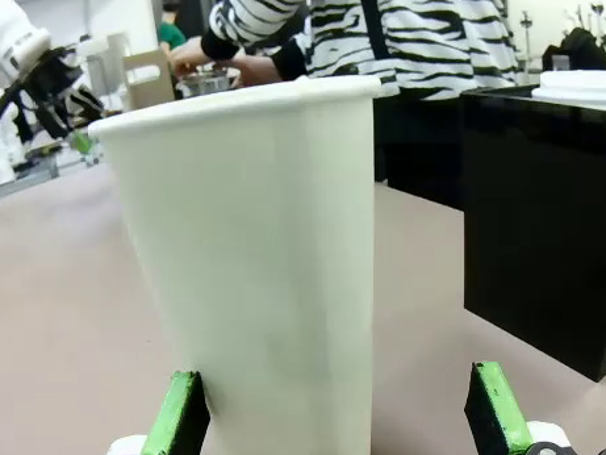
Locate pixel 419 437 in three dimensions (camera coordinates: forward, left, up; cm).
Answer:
(20.6, -5.5, -9.9)

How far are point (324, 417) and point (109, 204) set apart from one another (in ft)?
2.171

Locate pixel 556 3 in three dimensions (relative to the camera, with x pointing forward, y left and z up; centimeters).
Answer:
(447.3, -284.2, 258.2)

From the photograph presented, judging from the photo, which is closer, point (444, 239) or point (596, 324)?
point (596, 324)

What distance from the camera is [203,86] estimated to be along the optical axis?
82.2 centimetres

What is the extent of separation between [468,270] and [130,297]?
0.278 metres

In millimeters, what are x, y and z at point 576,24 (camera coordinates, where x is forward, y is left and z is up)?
(4332, -2978, 2280)

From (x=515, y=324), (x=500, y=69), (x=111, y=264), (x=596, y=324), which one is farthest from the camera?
(x=500, y=69)

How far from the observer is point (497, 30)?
22.00 inches

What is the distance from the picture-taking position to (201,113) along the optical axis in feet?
0.325

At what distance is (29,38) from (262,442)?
0.723 m

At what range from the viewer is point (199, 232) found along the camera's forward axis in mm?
112

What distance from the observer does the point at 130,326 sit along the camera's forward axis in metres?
0.348

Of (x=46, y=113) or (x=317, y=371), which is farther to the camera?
(x=46, y=113)

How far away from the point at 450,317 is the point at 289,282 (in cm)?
21.0

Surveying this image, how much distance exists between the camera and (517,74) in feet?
1.996

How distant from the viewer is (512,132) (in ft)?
0.746

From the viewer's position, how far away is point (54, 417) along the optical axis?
0.830 ft

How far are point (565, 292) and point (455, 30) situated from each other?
1.407ft

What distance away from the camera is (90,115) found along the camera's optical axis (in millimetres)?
733

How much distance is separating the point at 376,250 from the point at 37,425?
29.8cm

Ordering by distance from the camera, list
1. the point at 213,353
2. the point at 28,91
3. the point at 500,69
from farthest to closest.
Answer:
the point at 28,91, the point at 500,69, the point at 213,353

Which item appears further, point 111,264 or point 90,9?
point 90,9
